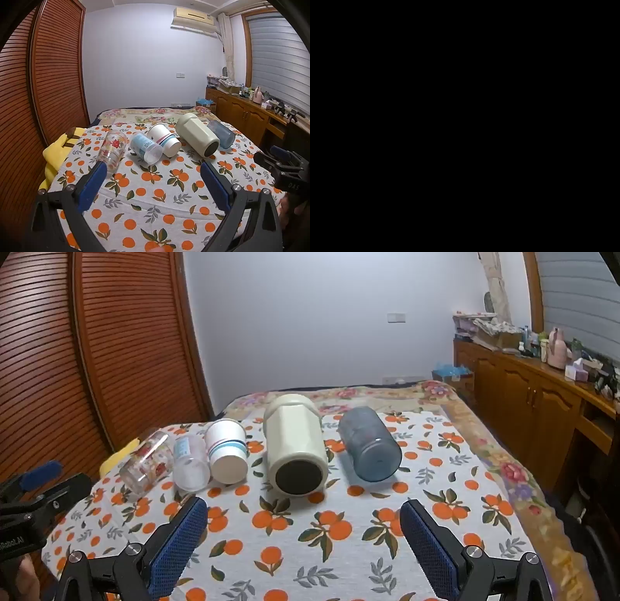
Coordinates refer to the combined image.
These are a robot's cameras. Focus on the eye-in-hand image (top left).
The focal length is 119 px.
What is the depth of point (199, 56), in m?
1.94
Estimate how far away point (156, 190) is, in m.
0.22
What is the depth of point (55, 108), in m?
0.63
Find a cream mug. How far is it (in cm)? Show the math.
Position in the image: (197, 135)
Edge pixels: (188, 144), (206, 125)
Size in pixels = √((206 − 188)² + (144 − 125)²) = 26 px
Real size ≈ 7.3 cm
Distance = focal length × real size ÷ size in pixels = 119 × 7.3 ÷ 26 = 33.4 cm
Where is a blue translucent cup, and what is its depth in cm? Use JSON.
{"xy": [222, 134], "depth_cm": 34.0}
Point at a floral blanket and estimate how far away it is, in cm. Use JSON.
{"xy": [155, 114], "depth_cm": 136.1}
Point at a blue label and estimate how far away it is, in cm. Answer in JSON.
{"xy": [140, 142], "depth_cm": 29.1}
